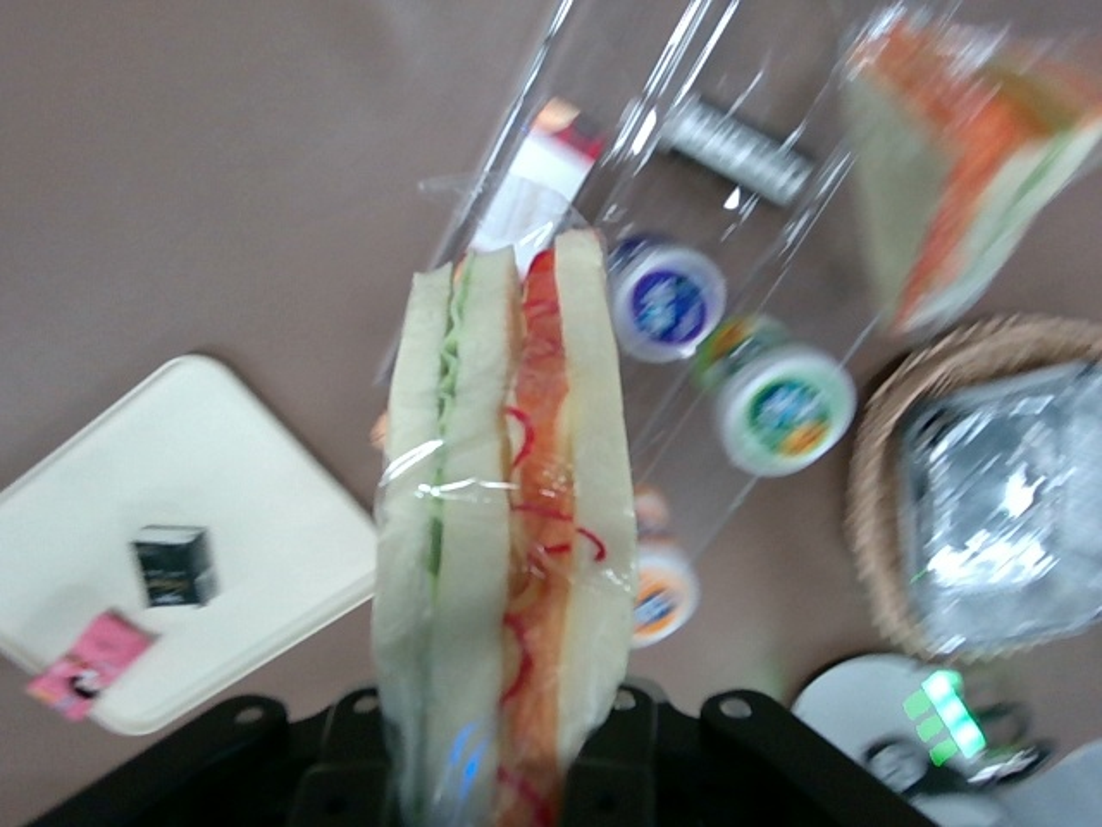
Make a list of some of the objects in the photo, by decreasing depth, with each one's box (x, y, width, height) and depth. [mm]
- pink packet: [26, 612, 126, 108]; 602 mm
- white tray: [0, 355, 377, 379]; 601 mm
- small black box: [133, 525, 84, 81]; 570 mm
- clear plastic package: [899, 362, 203, 293]; 522 mm
- wicker basket: [845, 315, 257, 347]; 486 mm
- clear plastic package: [381, 0, 509, 801]; 338 mm
- white lidded bottle: [696, 317, 160, 160]; 306 mm

